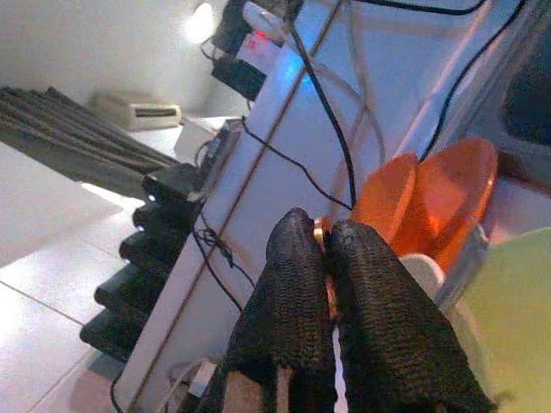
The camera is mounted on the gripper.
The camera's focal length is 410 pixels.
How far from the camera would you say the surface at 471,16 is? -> Maybe 482 mm.
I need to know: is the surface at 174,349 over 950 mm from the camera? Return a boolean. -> False
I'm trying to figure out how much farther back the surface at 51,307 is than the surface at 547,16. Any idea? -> 443 mm farther.
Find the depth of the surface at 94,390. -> It's 715 mm away.
